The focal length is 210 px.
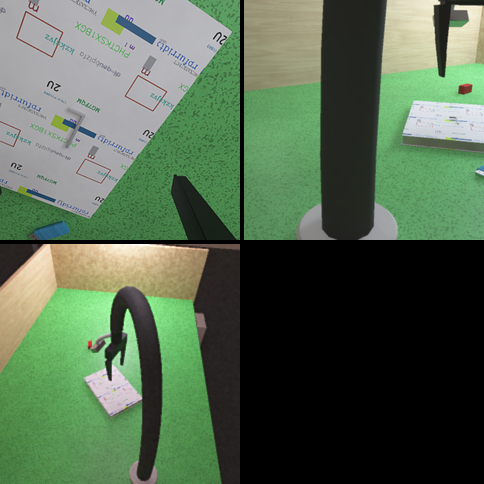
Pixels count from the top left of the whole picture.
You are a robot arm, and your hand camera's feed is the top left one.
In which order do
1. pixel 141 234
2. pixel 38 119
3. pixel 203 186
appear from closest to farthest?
pixel 38 119
pixel 203 186
pixel 141 234

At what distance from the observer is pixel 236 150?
0.750ft

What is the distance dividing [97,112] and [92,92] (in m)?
0.02

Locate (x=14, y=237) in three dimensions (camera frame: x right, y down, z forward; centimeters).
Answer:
(-13.9, 15.5, 27.2)

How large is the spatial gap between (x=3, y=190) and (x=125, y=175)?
0.14 meters

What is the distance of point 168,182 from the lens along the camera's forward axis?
24.3 centimetres

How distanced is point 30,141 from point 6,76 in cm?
6.1

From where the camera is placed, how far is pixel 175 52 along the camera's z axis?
0.534 ft

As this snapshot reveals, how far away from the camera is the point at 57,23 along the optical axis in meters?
0.15

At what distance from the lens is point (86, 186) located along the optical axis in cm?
21.7

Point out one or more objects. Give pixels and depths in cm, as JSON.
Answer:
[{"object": "plug", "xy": [50, 231], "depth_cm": 25.9}, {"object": "book", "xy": [86, 75], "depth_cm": 16.6}, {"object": "hex key", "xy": [77, 126], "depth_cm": 18.2}]

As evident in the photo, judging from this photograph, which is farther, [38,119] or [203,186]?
[203,186]

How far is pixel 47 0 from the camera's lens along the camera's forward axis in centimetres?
14.1

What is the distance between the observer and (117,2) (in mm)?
145

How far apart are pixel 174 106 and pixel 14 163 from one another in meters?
0.16

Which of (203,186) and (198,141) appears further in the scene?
(203,186)

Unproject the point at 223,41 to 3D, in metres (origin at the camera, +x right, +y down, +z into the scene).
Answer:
(0.076, -0.057, 0.162)

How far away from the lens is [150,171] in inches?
9.24
